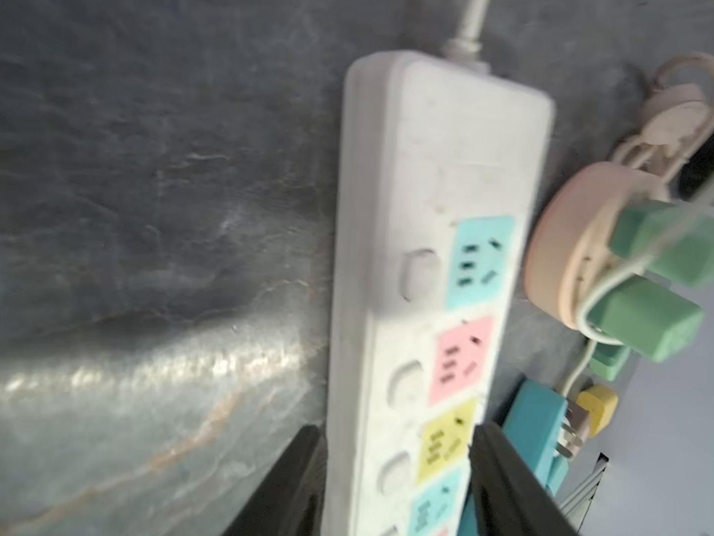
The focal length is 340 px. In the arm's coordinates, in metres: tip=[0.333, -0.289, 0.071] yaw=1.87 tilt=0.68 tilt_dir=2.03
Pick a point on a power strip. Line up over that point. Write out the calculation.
Power strip: pixel (444, 128)
Spot straight below the gripper: (336, 377)
Gap right in the image ≈ 0.033 m
Gap up in the image ≈ 0.078 m
Image right, in the arm's axes = (cos(yaw), sin(yaw)) = (cos(1.87), sin(1.87)) = (-0.295, 0.956)
Image up, in the arm's axes = (-sin(yaw), cos(yaw)) = (-0.956, -0.295)
Move = gap right × image right + gap up × image up = 0.033 × (-0.295, 0.956) + 0.078 × (-0.956, -0.295) = (-0.084, 0.009) m
New position = tip + move = (0.333, -0.289) + (-0.084, 0.009) = (0.249, -0.280) m
Length of the move = √((-0.084)² + 0.009²) = 0.084 m
Lined up before moving (within 0.02 m)? 0.084 ≥ 0.02, so no
